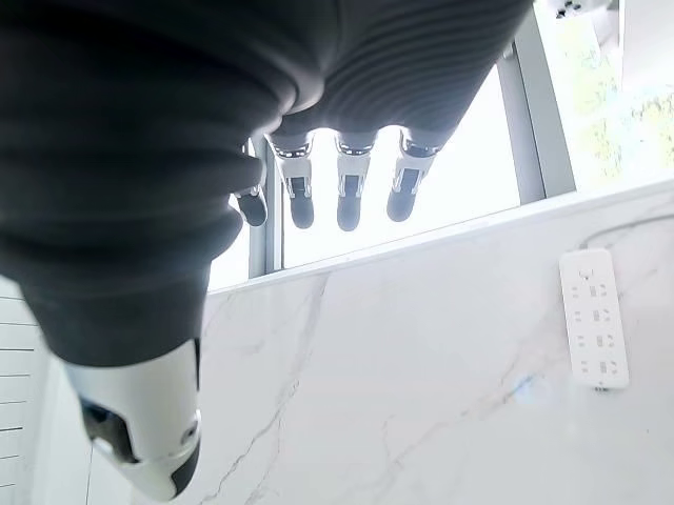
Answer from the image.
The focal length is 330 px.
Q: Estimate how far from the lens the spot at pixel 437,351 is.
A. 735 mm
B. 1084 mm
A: A
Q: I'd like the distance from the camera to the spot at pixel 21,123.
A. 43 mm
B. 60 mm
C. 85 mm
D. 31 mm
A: A
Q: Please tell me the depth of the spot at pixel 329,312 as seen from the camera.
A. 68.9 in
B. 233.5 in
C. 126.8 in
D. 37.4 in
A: D
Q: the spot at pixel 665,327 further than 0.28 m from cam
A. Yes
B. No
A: A
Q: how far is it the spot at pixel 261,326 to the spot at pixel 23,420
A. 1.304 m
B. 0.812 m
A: B
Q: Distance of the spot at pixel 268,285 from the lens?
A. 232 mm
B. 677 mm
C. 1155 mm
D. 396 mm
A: C
